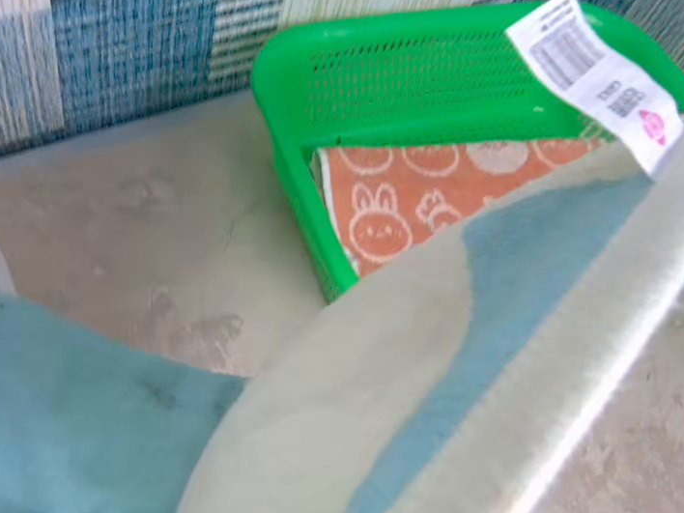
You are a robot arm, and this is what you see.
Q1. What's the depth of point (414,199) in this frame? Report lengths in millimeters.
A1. 536 mm

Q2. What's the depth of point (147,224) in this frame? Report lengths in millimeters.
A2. 494 mm

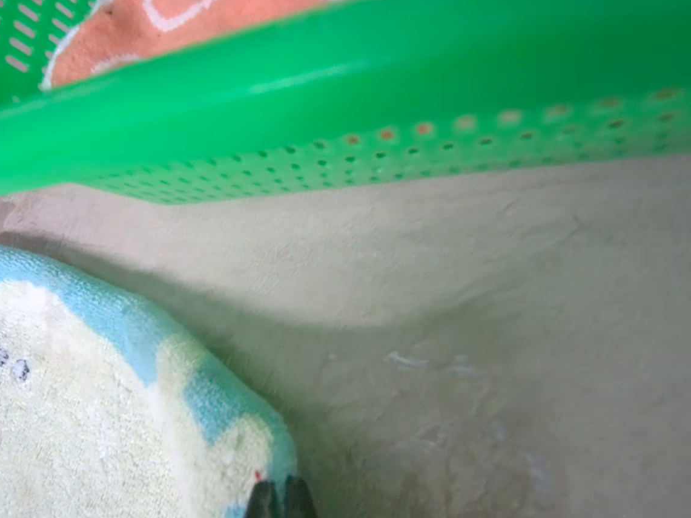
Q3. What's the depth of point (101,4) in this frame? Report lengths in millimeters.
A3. 155 mm

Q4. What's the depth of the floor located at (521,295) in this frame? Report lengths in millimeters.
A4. 128 mm

